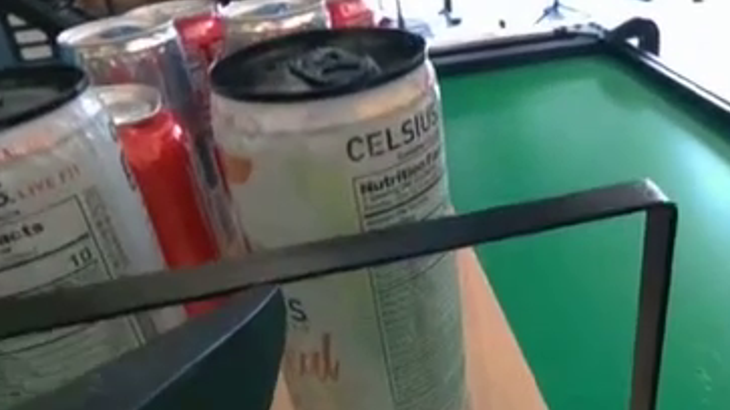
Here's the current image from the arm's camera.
the surface at column 101, row 199 depth from viewpoint	182 mm.
range the surface at column 638, row 3 to the surface at column 336, row 346	4102 mm.
the surface at column 57, row 318 distance from viewpoint	135 mm.
